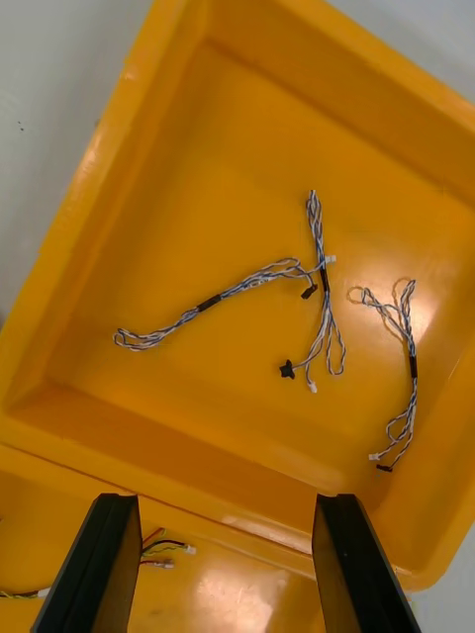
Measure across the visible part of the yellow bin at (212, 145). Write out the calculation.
Real span ≈ 30.8 cm
Edges: (205, 518), (374, 39)
Span in the image = √((374 - 205)² + (518 - 39)²) = 508 px
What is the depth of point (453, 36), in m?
0.293
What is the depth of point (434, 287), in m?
0.318
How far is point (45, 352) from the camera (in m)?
0.270
